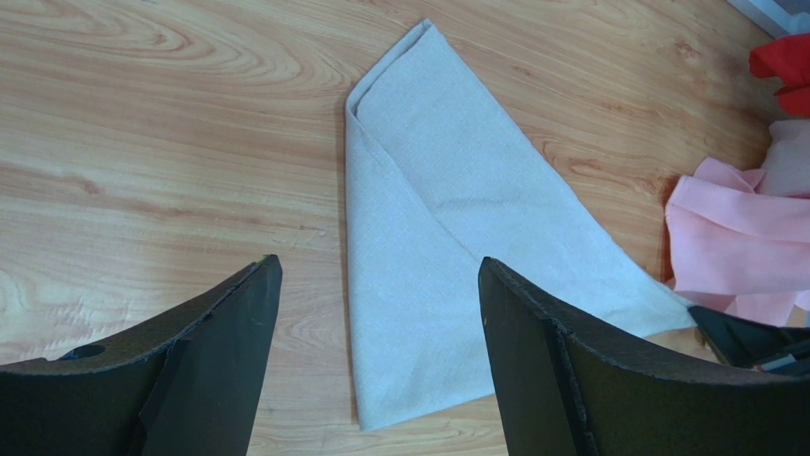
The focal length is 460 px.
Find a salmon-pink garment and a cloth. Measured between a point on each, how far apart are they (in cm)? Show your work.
Salmon-pink garment: pixel (748, 235), depth ≈ 53.1 cm
Cloth: pixel (788, 59), depth ≈ 53.7 cm
Gap in the image plane ≈ 21.5 cm
Depth gap = 53.7 − 53.1 = 0.6 cm
Distance = √(gap in the image plane² + depth gap²) = √(21.5² + 0.6²) = 21.5 cm
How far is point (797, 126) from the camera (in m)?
0.632
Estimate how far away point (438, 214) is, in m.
0.419
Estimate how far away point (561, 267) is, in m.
0.488
